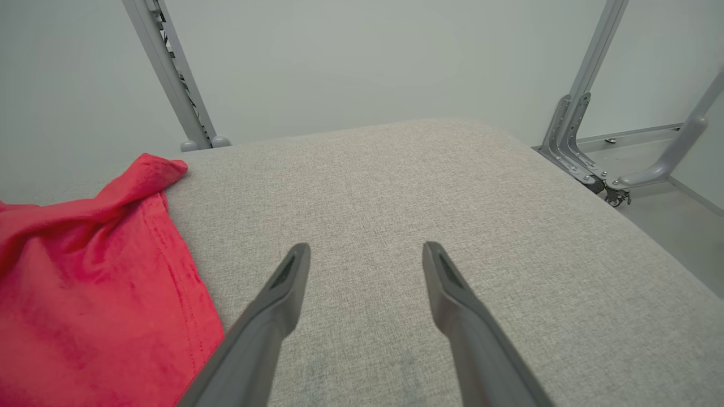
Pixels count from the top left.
Distance (the surface at column 434, row 160, the surface at column 350, row 368): 8.9 inches
Distance (the surface at column 650, row 388, the surface at column 642, row 61): 42.6 inches
Distance (the surface at column 151, row 161, the surface at column 413, row 213): 9.3 inches
the surface at column 642, row 61 or the surface at column 350, row 368 farther away: the surface at column 642, row 61
the surface at column 151, row 161 distance from viewpoint: 9.7 inches
sensor-to-surface at column 434, row 160 distance: 11.7 inches
